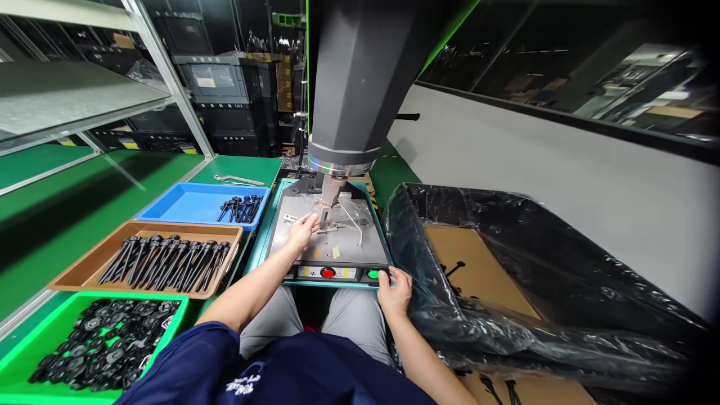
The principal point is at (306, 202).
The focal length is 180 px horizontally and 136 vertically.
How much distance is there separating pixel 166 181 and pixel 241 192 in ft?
3.581

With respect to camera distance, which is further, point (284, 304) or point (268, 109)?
point (268, 109)

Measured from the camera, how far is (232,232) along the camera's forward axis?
59.1 cm

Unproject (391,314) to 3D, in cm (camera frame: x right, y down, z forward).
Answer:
(19.2, 33.6, 39.7)

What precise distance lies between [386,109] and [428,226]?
0.880 meters

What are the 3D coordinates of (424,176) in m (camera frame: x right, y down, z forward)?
(1.354, -0.401, 2.036)

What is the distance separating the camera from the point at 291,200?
741 mm

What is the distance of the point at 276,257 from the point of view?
38.7cm

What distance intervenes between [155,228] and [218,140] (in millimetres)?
1147

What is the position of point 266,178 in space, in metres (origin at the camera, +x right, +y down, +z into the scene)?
(-0.255, -0.204, 1.097)

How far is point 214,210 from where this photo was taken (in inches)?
26.41

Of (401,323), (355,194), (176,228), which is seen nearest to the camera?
(401,323)

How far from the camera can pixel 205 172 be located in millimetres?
1074

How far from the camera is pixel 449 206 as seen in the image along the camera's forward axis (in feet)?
2.657

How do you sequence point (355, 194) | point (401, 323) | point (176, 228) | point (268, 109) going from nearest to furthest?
point (401, 323) → point (176, 228) → point (355, 194) → point (268, 109)

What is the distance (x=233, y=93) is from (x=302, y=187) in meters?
1.015

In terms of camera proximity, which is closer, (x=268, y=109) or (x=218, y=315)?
(x=218, y=315)

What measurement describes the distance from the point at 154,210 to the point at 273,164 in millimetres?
693

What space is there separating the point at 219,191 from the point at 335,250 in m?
0.563

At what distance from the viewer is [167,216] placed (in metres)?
0.641

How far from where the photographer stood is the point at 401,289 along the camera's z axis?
0.425 metres

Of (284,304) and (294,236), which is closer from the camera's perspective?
(294,236)

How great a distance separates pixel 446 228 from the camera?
2.975 feet
